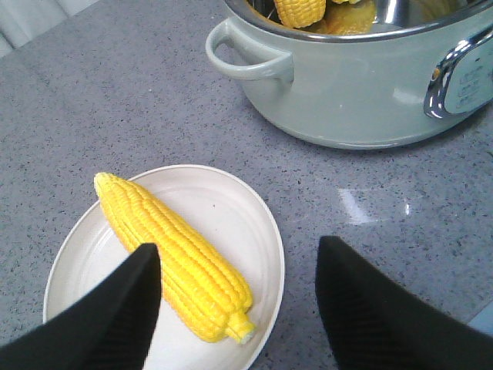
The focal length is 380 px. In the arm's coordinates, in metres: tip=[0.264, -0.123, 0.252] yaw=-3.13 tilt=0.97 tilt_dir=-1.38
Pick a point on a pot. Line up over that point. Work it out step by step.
Pot: pixel (393, 85)
Spot straight below the gripper: (297, 347)
Offset right in the image ≈ 0.087 m
Offset up in the image ≈ 0.148 m
Image right, in the arm's axes = (cos(yaw), sin(yaw)) = (cos(-3.13), sin(-3.13)) = (-1.000, -0.012)
Image up, in the arm's axes = (-sin(yaw), cos(yaw)) = (0.012, -1.000)
Move = offset right × image right + offset up × image up = 0.087 × (-1.000, -0.012) + 0.148 × (0.012, -1.000) = (-0.085, -0.149) m
Target = tip + move = (0.264, -0.123) + (-0.085, -0.149) = (0.179, -0.272) m
Length of the move = √((-0.085)² + (-0.149)²) = 0.172 m
Lined up before moving (within 0.02 m)? 0.172 ≥ 0.02, so no
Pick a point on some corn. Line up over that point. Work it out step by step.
Corn: pixel (209, 294)
Spot straight below the gripper: (297, 347)
Offset right in the image ≈ -0.053 m
Offset up in the image ≈ 0.029 m
Image right, in the arm's axes = (cos(yaw), sin(yaw)) = (cos(-3.13), sin(-3.13)) = (-1.000, -0.012)
Image up, in the arm's axes = (-sin(yaw), cos(yaw)) = (0.012, -1.000)
Move = offset right × image right + offset up × image up = -0.053 × (-1.000, -0.012) + 0.029 × (0.012, -1.000) = (0.053, -0.028) m
Target = tip + move = (0.264, -0.123) + (0.053, -0.028) = (0.317, -0.151) m
Length of the move = √(0.053² + (-0.028)²) = 0.060 m
Lined up before moving (within 0.02 m)? 0.060 ≥ 0.02, so no
